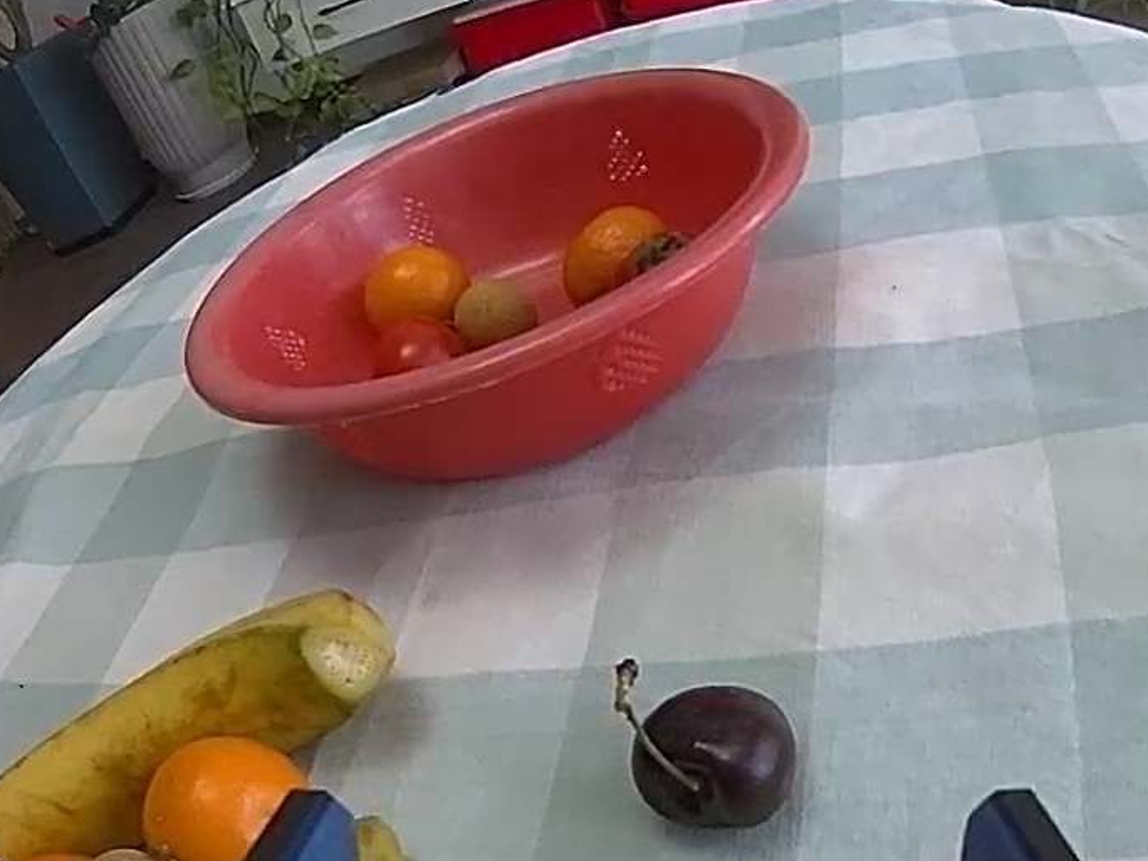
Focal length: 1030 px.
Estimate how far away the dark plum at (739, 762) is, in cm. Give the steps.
Actual size ~ 3.1 cm
Endpoints: (633, 738), (798, 776)
Size in pixels = sqrt((798 - 633)**2 + (776 - 738)**2) = 169 px
Depth = focal length * actual size / size in pixels = 1030 * 3.1 / 169 = 18.9 cm
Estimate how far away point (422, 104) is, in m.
0.571
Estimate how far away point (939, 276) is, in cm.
28.9
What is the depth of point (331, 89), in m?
1.945
